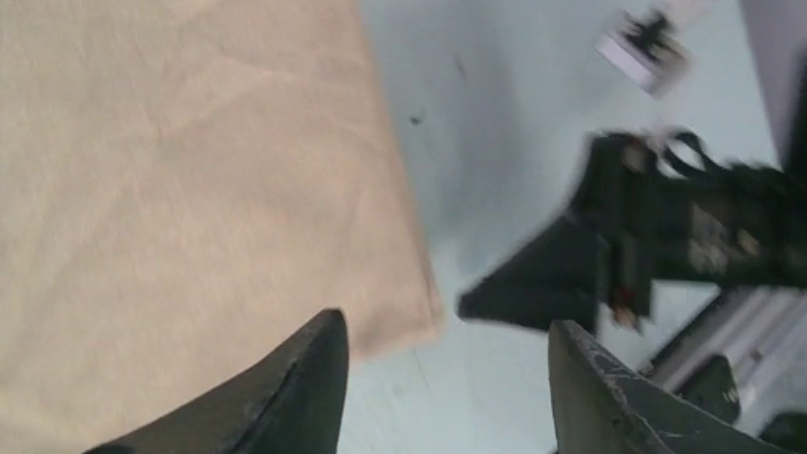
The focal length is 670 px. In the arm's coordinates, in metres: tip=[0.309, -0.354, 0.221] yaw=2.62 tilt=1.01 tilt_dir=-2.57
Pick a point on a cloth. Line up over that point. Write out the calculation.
Cloth: at (97, 186)
Going straight down, the gripper lands at: (185, 280)
Offset right in the picture ≈ -0.037 m
Offset up in the picture ≈ 0.044 m
Picture right, in the arm's axes = (cos(yaw), sin(yaw)) = (cos(2.62), sin(2.62)) = (-0.867, 0.498)
Picture up, in the arm's axes = (-sin(yaw), cos(yaw)) = (-0.498, -0.867)
Move = offset right × picture right + offset up × picture up = -0.037 × (-0.867, 0.498) + 0.044 × (-0.498, -0.867) = (0.010, -0.057) m
Target = tip + move = (0.309, -0.354) + (0.010, -0.057) = (0.319, -0.411) m
Distance to move = √(0.010² + (-0.057)²) = 0.058 m
Lined up to begin with (within 0.02 m)? 0.058 ≥ 0.02, so no
